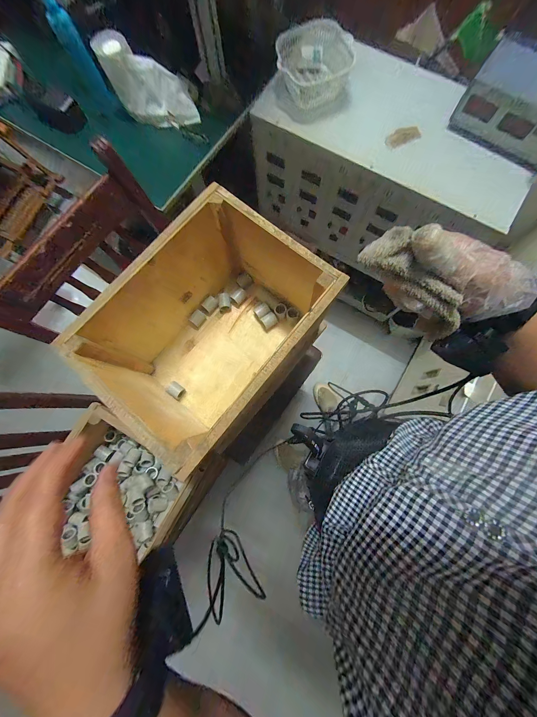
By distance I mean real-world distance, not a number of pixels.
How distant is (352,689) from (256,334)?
0.57 m

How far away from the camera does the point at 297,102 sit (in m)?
0.66

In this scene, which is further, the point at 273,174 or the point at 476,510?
the point at 273,174

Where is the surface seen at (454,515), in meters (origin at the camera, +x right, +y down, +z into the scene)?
(0.140, 0.117, 0.188)

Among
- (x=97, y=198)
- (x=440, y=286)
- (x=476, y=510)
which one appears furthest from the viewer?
(x=97, y=198)

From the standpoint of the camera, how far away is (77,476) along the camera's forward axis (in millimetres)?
672

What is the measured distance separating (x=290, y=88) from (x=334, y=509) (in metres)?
0.94

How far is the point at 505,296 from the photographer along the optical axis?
0.702 ft

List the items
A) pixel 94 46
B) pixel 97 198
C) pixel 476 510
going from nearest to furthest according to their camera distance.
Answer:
pixel 476 510
pixel 97 198
pixel 94 46

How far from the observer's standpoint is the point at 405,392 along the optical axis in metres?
1.03

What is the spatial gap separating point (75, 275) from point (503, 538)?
760 millimetres

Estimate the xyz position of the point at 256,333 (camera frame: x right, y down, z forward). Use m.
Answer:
(-0.032, -0.067, 0.661)

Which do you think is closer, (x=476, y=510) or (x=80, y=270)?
(x=476, y=510)

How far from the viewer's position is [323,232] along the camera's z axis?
0.94 m

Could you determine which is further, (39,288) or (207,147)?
(207,147)

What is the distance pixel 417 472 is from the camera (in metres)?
0.23

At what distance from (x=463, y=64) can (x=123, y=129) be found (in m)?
0.92

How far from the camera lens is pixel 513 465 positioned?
0.20m

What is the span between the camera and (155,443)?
370 millimetres

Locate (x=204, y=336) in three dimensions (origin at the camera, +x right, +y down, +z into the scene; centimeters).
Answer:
(-16.9, -5.9, 66.5)

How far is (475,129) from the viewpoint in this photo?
0.60 metres

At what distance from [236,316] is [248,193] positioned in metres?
0.55

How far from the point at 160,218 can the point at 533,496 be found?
748 millimetres
